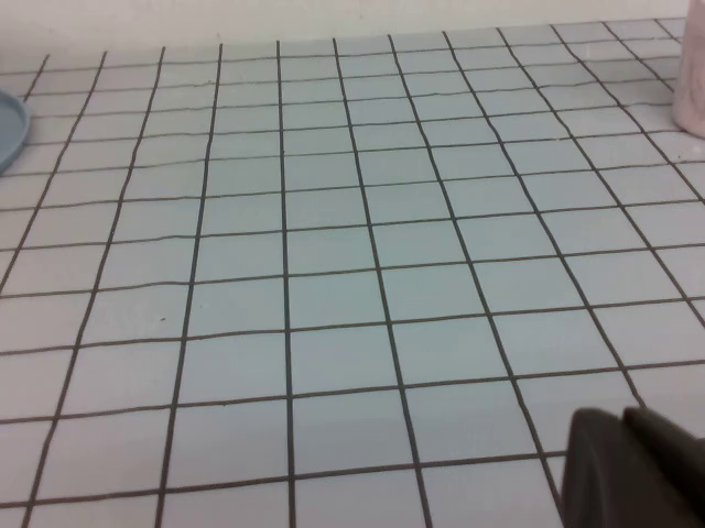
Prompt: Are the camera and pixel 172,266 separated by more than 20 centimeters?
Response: yes

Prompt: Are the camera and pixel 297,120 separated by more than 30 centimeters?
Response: yes

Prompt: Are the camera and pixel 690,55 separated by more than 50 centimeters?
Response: no

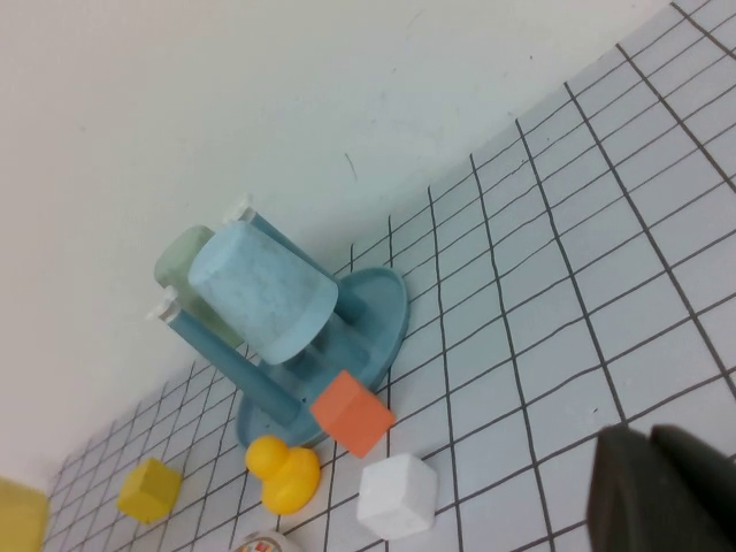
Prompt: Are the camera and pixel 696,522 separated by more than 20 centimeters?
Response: no

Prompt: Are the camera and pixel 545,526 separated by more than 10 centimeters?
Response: yes

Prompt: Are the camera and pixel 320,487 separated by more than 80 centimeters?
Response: no

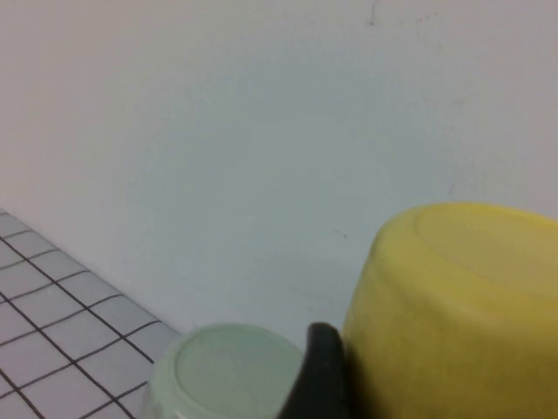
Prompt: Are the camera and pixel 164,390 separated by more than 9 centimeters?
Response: yes

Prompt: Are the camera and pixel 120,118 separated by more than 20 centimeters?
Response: yes

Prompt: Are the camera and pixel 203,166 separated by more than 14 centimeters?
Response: yes

